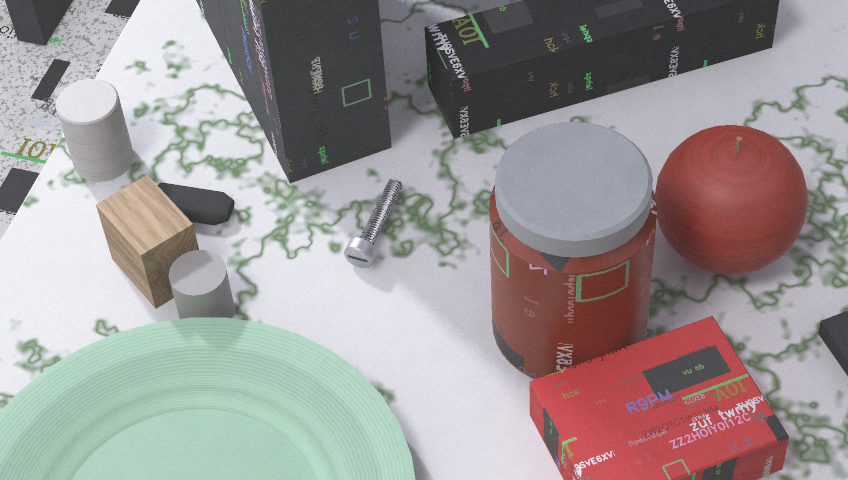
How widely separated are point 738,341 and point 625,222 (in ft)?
0.411

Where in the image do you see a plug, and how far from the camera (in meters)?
[200,203], 0.871 meters

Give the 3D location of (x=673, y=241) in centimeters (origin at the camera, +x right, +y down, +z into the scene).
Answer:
(11.7, 0.1, 81.6)

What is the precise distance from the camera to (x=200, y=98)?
929 mm

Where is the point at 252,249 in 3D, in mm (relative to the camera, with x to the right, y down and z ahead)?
(-85, 5, 862)

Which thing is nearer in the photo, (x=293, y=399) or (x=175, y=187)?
(x=293, y=399)

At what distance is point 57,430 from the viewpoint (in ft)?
2.584

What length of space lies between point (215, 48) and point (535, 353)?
0.283m

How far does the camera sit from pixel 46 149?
2.172 meters

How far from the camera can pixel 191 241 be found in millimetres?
827

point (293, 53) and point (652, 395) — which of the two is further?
point (293, 53)

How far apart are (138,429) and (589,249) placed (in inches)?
8.94

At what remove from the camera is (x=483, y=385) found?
2.641 feet

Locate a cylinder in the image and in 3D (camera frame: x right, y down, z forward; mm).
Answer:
(95, 129), at (-163, -55, 864)

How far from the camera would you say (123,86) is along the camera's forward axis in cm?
93.8

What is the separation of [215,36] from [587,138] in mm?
283

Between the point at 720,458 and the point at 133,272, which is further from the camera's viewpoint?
the point at 133,272

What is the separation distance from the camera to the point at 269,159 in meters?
0.899

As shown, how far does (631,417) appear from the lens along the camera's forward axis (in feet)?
2.483
